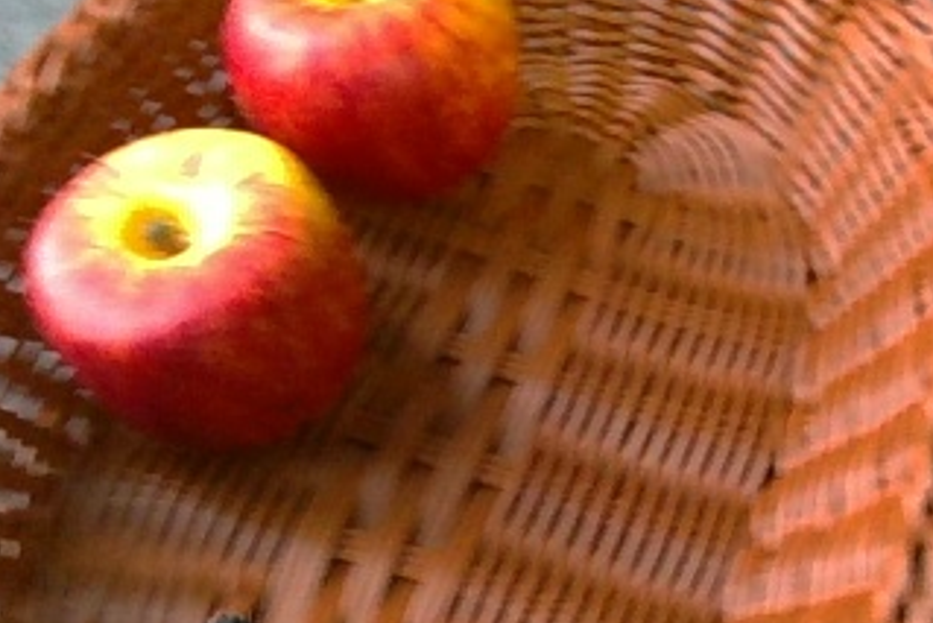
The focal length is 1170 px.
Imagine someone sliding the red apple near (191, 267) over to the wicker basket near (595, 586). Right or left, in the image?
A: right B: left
A

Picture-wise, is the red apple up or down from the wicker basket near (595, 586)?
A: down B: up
B

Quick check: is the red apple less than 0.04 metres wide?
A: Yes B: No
B

